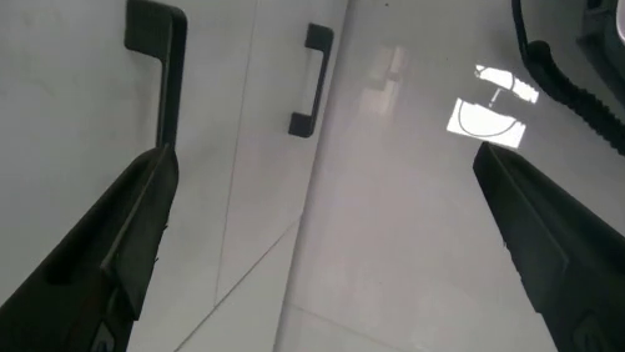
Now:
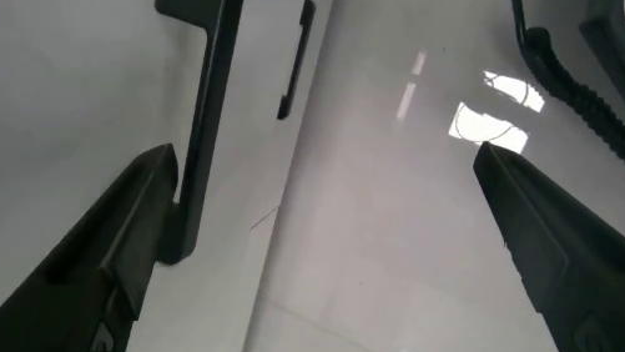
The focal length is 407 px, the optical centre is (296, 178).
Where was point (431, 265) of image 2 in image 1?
[445, 261]
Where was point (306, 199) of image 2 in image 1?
[322, 205]
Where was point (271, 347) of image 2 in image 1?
[294, 348]
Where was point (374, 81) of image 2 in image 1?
[383, 91]
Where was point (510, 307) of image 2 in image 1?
[523, 297]
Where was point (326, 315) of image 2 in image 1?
[346, 314]
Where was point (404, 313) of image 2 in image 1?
[422, 309]
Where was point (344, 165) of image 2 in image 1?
[358, 171]
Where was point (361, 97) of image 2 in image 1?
[371, 107]
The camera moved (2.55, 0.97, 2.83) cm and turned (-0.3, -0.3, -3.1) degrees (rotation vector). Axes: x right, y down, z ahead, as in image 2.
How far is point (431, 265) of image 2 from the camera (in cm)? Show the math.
In image 1: (445, 261)
Lens distortion: small
Corrected for the turn = (445, 261) rotated by (0.3, 0.3, 3.1) degrees = (443, 267)
Parallax in x = 443 − 431 = 12 px
Pixels from centre = 443 − 296 = 147 px
Depth = (focal length × move right − pixels from centre × move ahead) / parallax = (407 × 2.55 − 147 × 2.83) / 12 = (1037.85 − 416.01) / 12 = 621.84 / 12 = 51.8 cm
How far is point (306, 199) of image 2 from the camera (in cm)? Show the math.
In image 1: (322, 205)
Lens distortion: small
Corrected for the turn = (322, 205) rotated by (0.3, 0.3, 3.1) degrees = (323, 204)
Parallax in x = 323 − 306 = 17 px
Pixels from centre = 323 − 296 = 27 px
Depth = (focal length × move right − pixels from centre × move ahead) / parallax = (407 × 2.55 − 27 × 2.83) / 17 = (1037.85 − 76.41) / 17 = 961.44 / 17 = 56.6 cm
